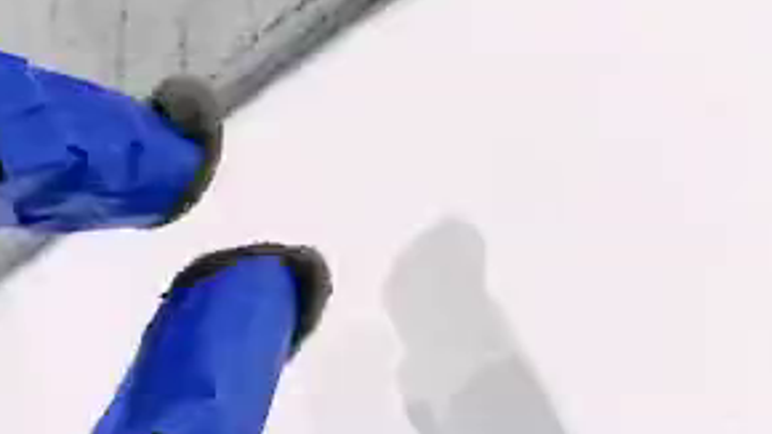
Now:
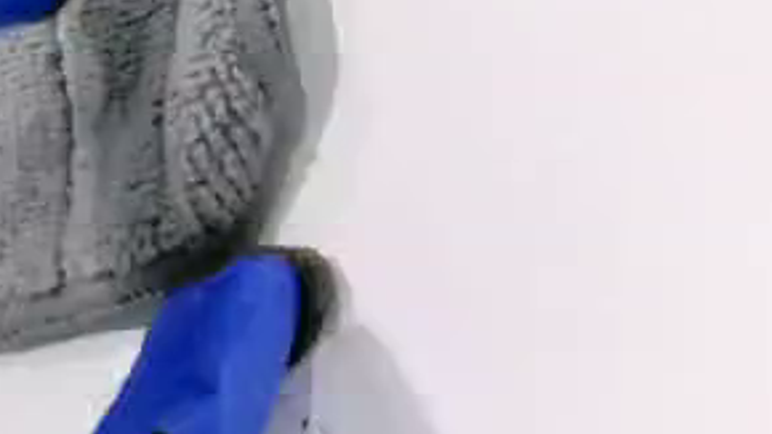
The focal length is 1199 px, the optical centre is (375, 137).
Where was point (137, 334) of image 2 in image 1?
out of view
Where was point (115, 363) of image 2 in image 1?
out of view
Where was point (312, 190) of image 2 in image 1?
out of view
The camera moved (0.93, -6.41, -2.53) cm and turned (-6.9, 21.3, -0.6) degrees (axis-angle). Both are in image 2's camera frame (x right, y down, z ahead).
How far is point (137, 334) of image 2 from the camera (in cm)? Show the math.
Match in image 1: out of view, so can't triangulate
Estimated depth: about 13.7 cm
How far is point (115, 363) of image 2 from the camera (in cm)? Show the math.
Match in image 1: out of view, so can't triangulate
Estimated depth: about 13.9 cm
